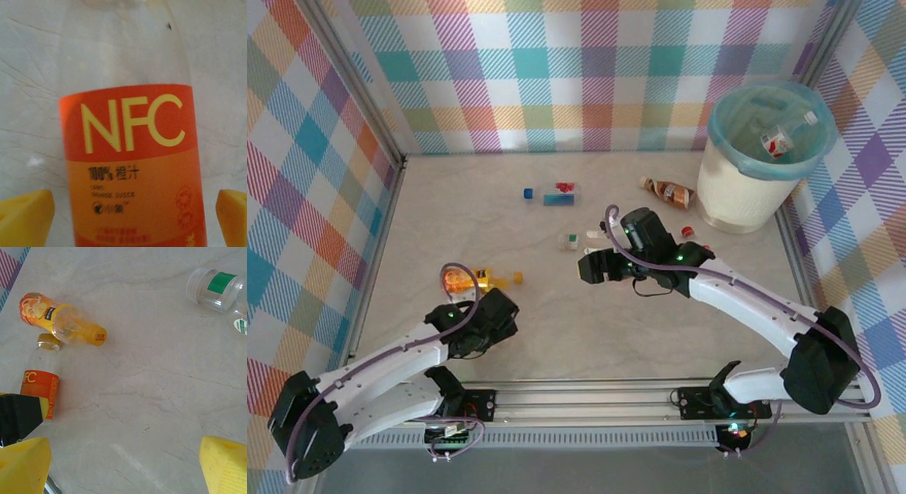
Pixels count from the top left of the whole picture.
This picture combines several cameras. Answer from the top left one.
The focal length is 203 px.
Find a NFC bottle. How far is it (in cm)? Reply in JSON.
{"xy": [131, 155], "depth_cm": 6.3}
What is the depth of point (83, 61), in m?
0.116
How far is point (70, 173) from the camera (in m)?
0.073
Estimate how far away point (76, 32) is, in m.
0.114
